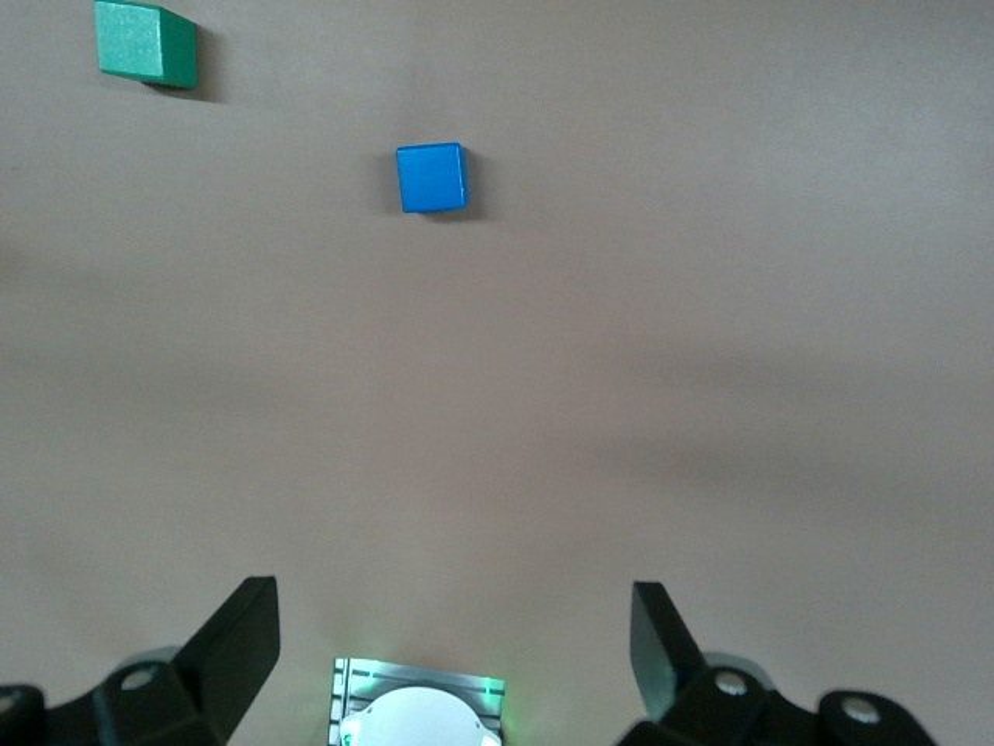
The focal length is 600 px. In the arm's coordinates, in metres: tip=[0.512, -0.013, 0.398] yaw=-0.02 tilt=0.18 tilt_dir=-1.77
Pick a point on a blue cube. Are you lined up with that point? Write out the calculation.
Blue cube: pixel (429, 170)
Going straight down, the gripper lands at: (497, 313)
Offset right in the image ≈ -0.050 m
Offset up in the image ≈ 0.124 m
Image right, in the arm's axes = (cos(yaw), sin(yaw)) = (cos(-0.02), sin(-0.02)) = (1.000, -0.020)
Image up, in the arm's axes = (-sin(yaw), cos(yaw)) = (0.020, 1.000)
Move = offset right * image right + offset up * image up = -0.050 * (1.000, -0.020) + 0.124 * (0.020, 1.000) = (-0.048, 0.125) m
Target = tip + move = (0.512, -0.013) + (-0.048, 0.125) = (0.464, 0.112) m
Distance to move = sqrt((-0.048)^2 + 0.125^2) = 0.134 m
Lined up (within 0.02 m)? 0.134 >= 0.02, so no
